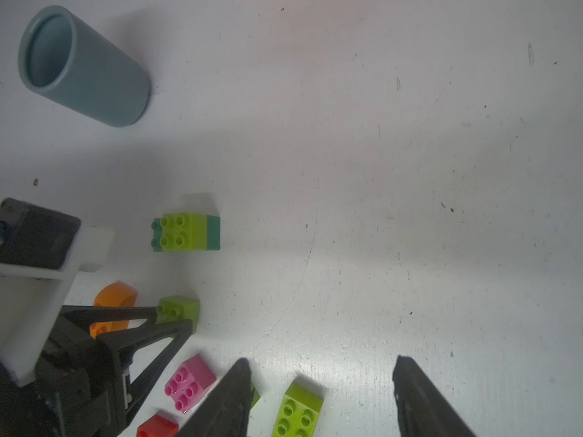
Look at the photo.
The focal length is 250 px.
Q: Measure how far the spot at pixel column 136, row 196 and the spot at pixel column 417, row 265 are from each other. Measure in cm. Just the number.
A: 29.2
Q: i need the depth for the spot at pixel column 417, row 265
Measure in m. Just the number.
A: 0.190
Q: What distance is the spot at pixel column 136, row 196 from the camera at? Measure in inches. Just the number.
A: 11.0
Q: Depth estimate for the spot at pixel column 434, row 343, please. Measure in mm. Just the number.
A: 181
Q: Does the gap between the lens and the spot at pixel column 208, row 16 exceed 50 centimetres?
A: No.
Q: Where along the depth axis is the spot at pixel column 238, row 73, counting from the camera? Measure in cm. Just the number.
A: 25.5
